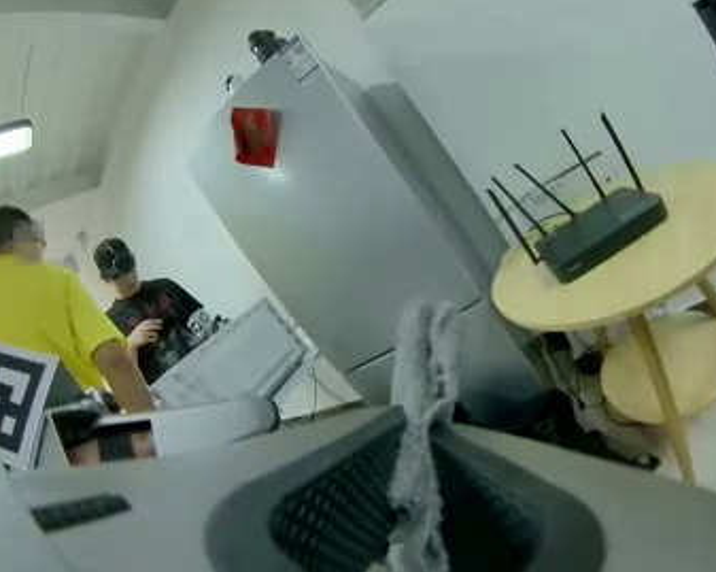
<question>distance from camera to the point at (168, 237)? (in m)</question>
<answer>It's roughly 2.124 metres from the lens.</answer>
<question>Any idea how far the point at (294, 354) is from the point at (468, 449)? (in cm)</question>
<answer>Roughly 106.6 centimetres.</answer>
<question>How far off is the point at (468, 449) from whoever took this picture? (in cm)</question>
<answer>It's roughly 8.6 centimetres from the lens.</answer>
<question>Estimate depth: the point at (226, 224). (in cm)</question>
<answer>Roughly 95.6 centimetres.</answer>
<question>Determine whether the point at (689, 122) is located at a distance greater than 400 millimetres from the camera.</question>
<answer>yes</answer>
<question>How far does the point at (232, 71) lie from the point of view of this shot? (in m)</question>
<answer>The depth is 1.314 metres.</answer>
